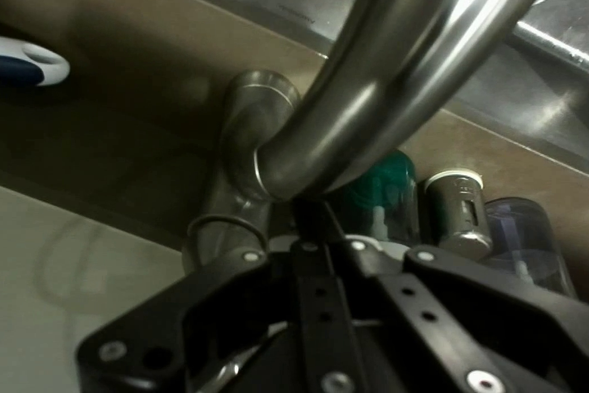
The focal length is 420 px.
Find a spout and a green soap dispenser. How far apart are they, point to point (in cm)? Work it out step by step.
Spout: at (359, 109), depth ≈ 11.2 cm
Green soap dispenser: at (390, 184), depth ≈ 34.8 cm
Gap in the image plane ≈ 9.7 cm
Depth gap = 34.8 − 11.2 = 23.6 cm
Total distance = √(gap in the image plane² + depth gap²) = √(9.7² + 23.6²) = 25.5 cm
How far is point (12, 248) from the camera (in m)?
0.310
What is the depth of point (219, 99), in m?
0.351
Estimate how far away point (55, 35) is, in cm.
33.6
